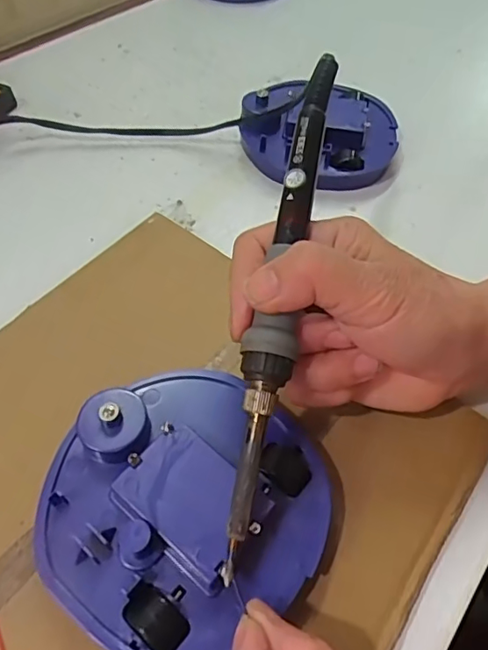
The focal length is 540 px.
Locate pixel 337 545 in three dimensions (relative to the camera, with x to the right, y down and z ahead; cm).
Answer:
(3.9, 9.0, 22.4)

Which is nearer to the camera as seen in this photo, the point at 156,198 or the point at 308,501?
the point at 308,501

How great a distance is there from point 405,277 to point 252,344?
65mm

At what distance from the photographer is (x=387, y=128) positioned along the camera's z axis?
0.368 m

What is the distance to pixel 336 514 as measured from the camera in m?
0.229

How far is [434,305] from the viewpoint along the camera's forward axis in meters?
0.201

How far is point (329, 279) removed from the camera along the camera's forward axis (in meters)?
0.189

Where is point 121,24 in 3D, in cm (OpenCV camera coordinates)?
(-10.7, -26.3, 45.8)

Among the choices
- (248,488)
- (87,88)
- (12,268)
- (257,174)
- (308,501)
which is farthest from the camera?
(87,88)

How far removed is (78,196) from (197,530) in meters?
0.231

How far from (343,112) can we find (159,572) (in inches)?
11.77

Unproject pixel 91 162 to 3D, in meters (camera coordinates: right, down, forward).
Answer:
(-0.103, -0.110, 0.363)

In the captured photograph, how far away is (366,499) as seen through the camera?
0.231 meters

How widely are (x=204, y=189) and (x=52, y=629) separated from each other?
248 millimetres

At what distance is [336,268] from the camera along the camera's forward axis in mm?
192

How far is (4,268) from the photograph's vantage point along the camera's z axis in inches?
12.66

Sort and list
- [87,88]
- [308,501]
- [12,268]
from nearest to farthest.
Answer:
[308,501], [12,268], [87,88]

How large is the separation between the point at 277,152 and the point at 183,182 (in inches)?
2.61

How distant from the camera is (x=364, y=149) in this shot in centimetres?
35.4

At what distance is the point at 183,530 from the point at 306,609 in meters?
0.058

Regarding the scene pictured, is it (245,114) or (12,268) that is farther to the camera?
(245,114)

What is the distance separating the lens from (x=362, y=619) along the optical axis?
0.211 meters

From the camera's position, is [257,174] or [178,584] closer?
[178,584]
